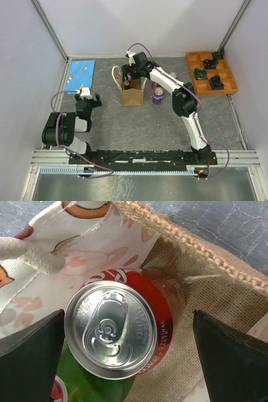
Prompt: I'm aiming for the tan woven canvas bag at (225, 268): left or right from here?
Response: Right

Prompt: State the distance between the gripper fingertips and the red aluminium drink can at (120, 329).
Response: 1.3 in

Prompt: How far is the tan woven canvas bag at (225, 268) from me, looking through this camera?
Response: 2.6 in

